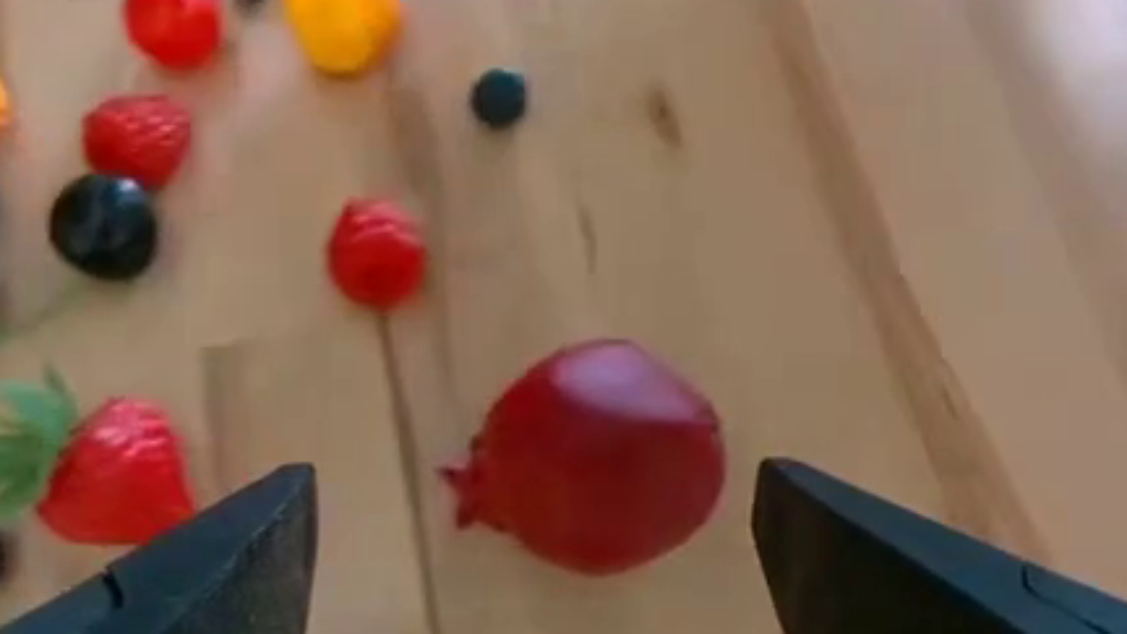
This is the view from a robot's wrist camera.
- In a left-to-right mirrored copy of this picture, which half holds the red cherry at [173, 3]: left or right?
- Right
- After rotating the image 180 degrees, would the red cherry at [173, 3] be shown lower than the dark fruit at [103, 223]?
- Yes
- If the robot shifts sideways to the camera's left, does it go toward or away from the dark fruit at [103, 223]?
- Toward
